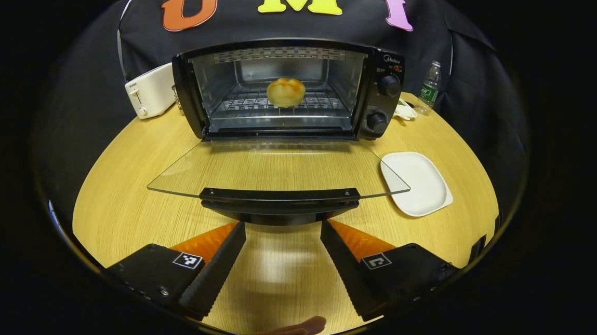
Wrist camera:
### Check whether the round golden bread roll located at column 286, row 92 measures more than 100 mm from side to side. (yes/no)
no

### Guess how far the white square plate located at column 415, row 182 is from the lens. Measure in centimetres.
about 19.5 cm

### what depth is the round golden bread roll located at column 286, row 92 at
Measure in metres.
about 0.247 m

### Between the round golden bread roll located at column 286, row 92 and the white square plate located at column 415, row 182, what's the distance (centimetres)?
about 26.3 cm

